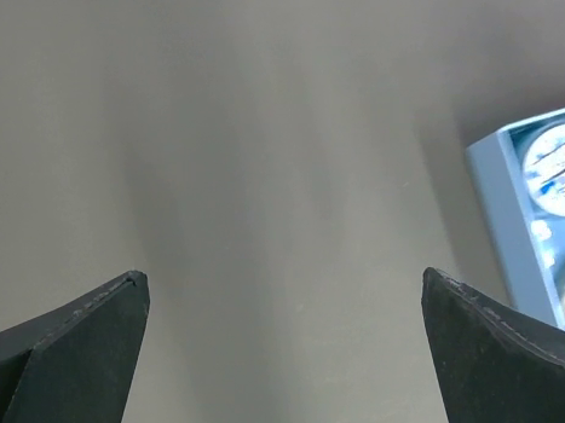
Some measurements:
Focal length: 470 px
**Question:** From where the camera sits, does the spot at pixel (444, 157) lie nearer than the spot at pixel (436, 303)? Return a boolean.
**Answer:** False

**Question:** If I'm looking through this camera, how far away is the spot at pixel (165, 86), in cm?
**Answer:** 37.5

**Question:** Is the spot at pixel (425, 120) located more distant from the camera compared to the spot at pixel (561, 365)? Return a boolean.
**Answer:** True

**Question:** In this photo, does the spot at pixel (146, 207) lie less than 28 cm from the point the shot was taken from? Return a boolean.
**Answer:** False

